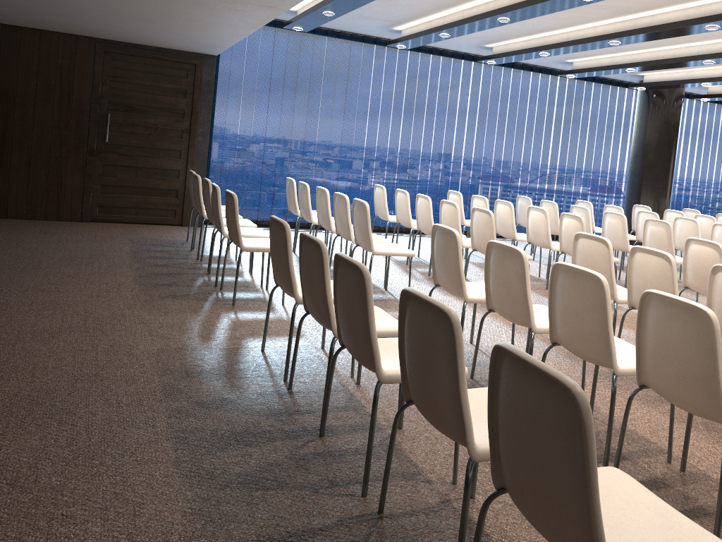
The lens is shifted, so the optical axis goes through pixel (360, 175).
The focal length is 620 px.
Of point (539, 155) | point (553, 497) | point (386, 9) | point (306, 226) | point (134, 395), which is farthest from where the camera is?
point (539, 155)

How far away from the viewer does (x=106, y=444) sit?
261 centimetres

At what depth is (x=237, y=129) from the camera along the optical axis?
30.2ft

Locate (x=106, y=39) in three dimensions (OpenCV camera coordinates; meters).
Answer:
(-3.39, -1.81, 8.22)

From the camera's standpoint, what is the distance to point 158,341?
395 cm

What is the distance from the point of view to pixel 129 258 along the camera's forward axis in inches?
248

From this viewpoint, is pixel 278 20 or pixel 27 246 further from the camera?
pixel 278 20

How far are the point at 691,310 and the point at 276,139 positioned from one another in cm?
758

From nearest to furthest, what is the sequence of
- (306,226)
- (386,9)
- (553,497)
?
(553,497)
(386,9)
(306,226)

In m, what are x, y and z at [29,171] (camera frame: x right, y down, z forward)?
(-4.29, -0.06, 7.98)

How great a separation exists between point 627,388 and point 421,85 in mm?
6982

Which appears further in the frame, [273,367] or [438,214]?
[438,214]

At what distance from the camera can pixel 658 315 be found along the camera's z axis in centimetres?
250

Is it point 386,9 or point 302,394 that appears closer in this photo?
point 302,394

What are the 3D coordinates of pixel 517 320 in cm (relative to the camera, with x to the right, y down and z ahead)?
(89, 82, 351)

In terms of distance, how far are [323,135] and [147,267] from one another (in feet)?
14.0

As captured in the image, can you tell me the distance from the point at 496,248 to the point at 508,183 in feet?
25.3

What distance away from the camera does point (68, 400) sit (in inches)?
118

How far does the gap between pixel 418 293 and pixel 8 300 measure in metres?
3.72

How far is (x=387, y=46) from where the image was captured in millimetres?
9973

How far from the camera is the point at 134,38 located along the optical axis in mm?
7885

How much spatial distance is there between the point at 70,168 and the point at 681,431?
7.51 metres

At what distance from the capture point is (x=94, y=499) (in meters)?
2.22
